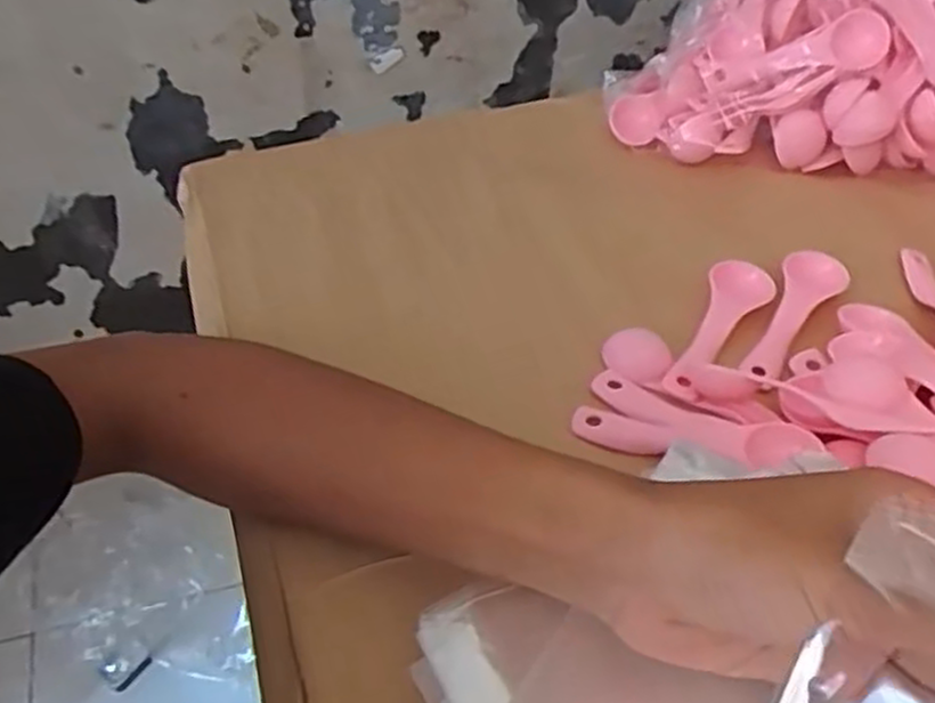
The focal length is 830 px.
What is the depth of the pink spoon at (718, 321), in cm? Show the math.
Edges: (750, 263), (688, 401)
Physical span parallel to the image plane ~ 8.0 cm
Span in pixels = sqrt((750 - 688)**2 + (401 - 263)**2) = 151 px
Distance = focal length * physical span / span in pixels = 830 * 8.0 / 151 = 44.0 cm
